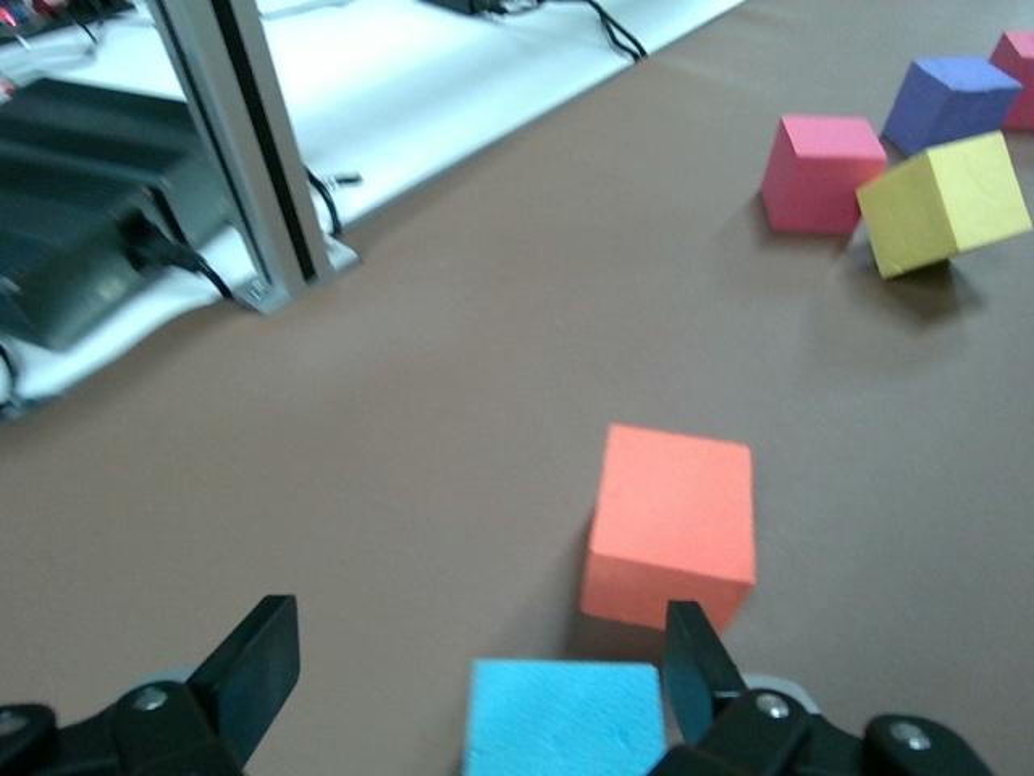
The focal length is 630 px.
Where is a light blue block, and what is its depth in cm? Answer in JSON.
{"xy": [543, 718], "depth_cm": 19.4}
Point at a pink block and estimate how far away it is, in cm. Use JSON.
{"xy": [824, 157], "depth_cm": 42.2}
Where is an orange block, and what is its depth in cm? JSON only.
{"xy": [672, 524], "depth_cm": 24.0}
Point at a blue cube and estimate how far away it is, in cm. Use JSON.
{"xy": [954, 97], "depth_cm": 48.2}
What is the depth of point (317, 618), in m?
0.28
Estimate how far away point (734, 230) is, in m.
0.47
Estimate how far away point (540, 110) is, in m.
0.61
